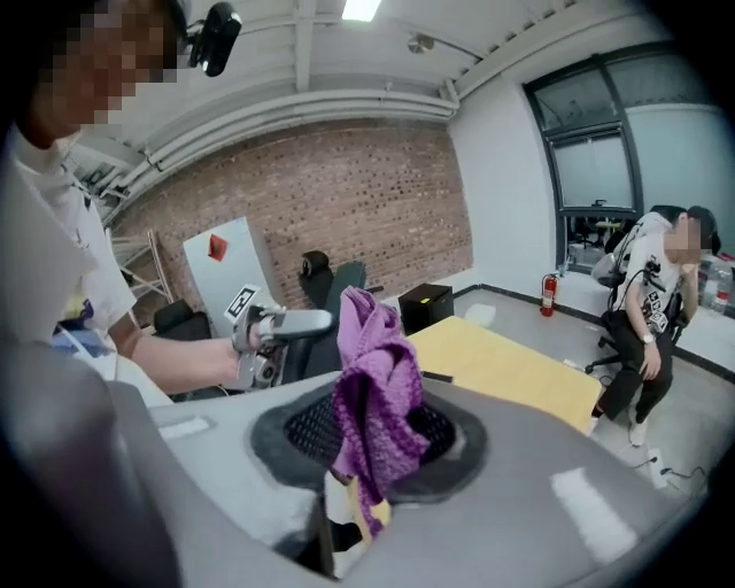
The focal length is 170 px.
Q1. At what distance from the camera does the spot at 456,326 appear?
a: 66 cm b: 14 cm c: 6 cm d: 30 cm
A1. a

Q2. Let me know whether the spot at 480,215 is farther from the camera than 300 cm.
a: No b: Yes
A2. a

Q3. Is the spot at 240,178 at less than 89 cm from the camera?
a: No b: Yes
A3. a

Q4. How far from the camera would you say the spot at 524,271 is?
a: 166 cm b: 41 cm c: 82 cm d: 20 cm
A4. a

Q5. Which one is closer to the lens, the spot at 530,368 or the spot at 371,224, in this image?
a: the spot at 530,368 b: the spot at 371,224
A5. a

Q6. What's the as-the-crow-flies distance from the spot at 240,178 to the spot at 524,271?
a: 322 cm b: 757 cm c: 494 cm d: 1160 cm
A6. a

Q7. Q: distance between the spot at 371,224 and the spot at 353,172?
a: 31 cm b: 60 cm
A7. b

